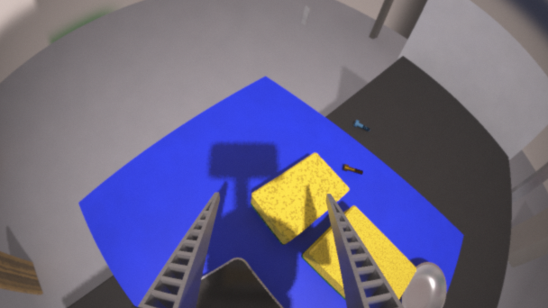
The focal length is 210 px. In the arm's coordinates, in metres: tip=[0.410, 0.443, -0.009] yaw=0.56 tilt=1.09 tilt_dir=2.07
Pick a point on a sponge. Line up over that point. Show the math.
Sponge: pixel (297, 197)
Going straight down, the gripper lands at: (262, 223)
Error right in the image ≈ 0.030 m
Error up in the image ≈ 0.020 m
Image right, in the arm's axes = (cos(yaw), sin(yaw)) = (cos(0.56), sin(0.56)) = (0.847, 0.531)
Image up, in the arm's axes = (-sin(yaw), cos(yaw)) = (-0.531, 0.847)
Move = error right · image right + error up · image up = 0.030 · (0.847, 0.531) + 0.020 · (-0.531, 0.847) = (0.015, 0.033) m
Target = tip + move = (0.410, 0.443) + (0.015, 0.033) = (0.425, 0.476) m
Length of the move = √(0.015² + 0.033²) = 0.036 m
Lined up before moving (within 0.02 m)? 0.036 ≥ 0.02, so no
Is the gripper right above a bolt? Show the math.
Bolt: pixel (352, 169)
Going straight down, the gripper lands at: (262, 223)
Error right in the image ≈ 0.111 m
Error up in the image ≈ 0.070 m
Image right, in the arm's axes = (cos(yaw), sin(yaw)) = (cos(0.56), sin(0.56)) = (0.847, 0.531)
Image up, in the arm's axes = (-sin(yaw), cos(yaw)) = (-0.531, 0.847)
Move = error right · image right + error up · image up = 0.111 · (0.847, 0.531) + 0.070 · (-0.531, 0.847) = (0.057, 0.118) m
Target = tip + move = (0.410, 0.443) + (0.057, 0.118) = (0.467, 0.561) m
Length of the move = √(0.057² + 0.118²) = 0.131 m
Lined up (within 0.02 m)? 0.131 ≥ 0.02, so no
